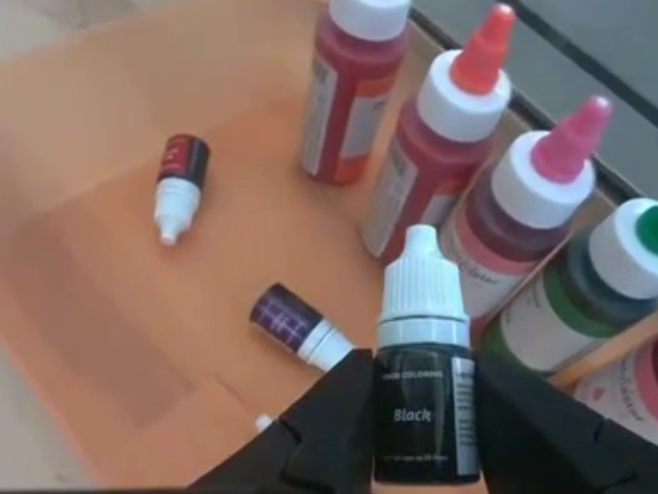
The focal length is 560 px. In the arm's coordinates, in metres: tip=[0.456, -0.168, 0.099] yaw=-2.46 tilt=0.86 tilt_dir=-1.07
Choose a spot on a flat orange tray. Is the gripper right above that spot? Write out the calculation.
Flat orange tray: pixel (28, 221)
Spot straight below the gripper: (423, 369)
Gap right in the picture: about -0.130 m
Gap up in the picture: about 0.089 m
Picture right, in the arm's axes = (cos(yaw), sin(yaw)) = (cos(-2.46), sin(-2.46)) = (-0.777, -0.630)
Picture up, in the arm's axes = (-sin(yaw), cos(yaw)) = (0.630, -0.777)
Move = gap right * picture right + gap up * picture up = -0.130 * (-0.777, -0.630) + 0.089 * (0.630, -0.777) = (0.157, 0.013) m
Target = tip + move = (0.456, -0.168) + (0.157, 0.013) = (0.613, -0.155) m
Length of the move = sqrt(0.157^2 + 0.013^2) = 0.158 m
Lined up (within 0.02 m)? 0.158 >= 0.02, so no
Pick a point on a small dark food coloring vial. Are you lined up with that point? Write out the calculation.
Small dark food coloring vial: pixel (423, 375)
Spot straight below the gripper: (423, 369)
Gap right in the picture: about -0.004 m
Gap up in the picture: about -0.006 m
Picture right, in the arm's axes = (cos(yaw), sin(yaw)) = (cos(-2.46), sin(-2.46)) = (-0.777, -0.630)
Picture up, in the arm's axes = (-sin(yaw), cos(yaw)) = (0.630, -0.777)
Move = gap right * picture right + gap up * picture up = -0.004 * (-0.777, -0.630) + (-0.006) * (0.630, -0.777) = (-0.001, 0.007) m
Target = tip + move = (0.456, -0.168) + (-0.001, 0.007) = (0.455, -0.161) m
Length of the move = sqrt((-0.001)^2 + 0.007^2) = 0.007 m
Lined up (within 0.02 m)? 0.007 < 0.02, so yes
